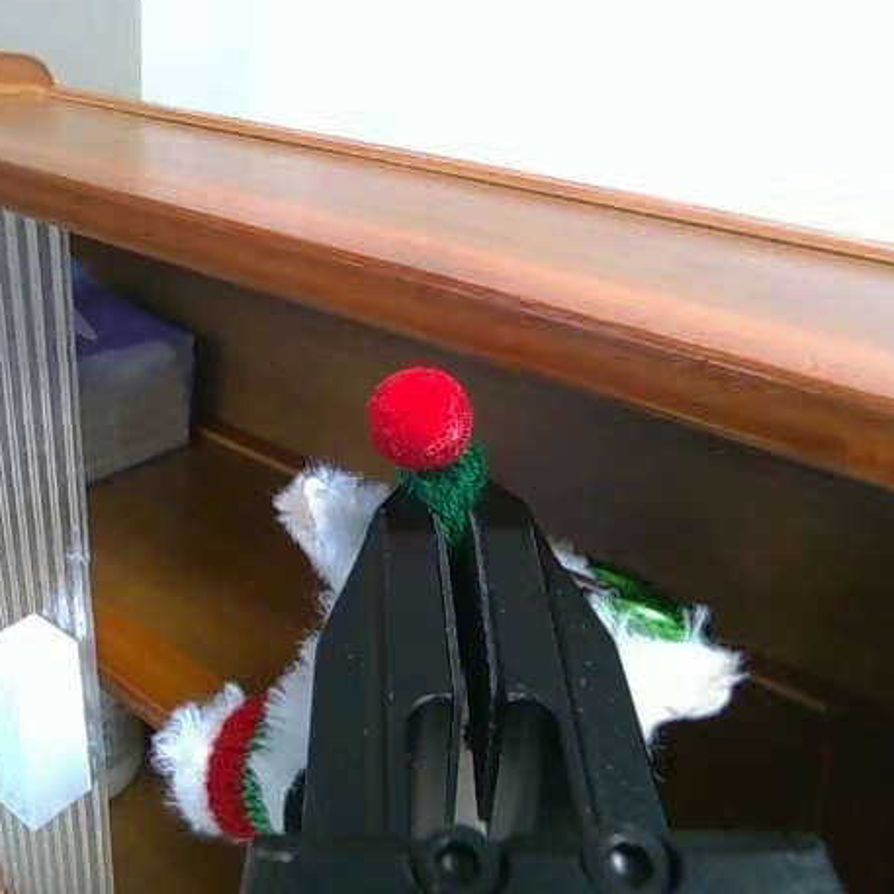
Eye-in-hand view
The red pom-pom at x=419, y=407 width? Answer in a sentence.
It measures about 1.4 cm.
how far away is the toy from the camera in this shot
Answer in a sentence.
The camera is 12.2 cm from the toy.
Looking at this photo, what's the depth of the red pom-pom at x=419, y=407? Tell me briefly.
Approximately 10.3 cm.
